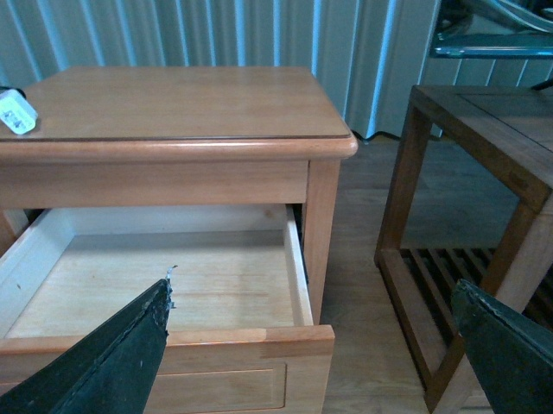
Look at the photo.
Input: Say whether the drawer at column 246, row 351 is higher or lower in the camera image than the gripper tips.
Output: lower
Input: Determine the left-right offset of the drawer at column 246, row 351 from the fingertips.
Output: 3.3 cm left
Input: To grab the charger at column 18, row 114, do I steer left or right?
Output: left
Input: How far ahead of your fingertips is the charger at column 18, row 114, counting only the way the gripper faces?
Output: 29.0 cm
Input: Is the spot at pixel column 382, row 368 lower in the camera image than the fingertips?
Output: yes
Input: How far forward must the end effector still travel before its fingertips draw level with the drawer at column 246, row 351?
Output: 11.0 cm
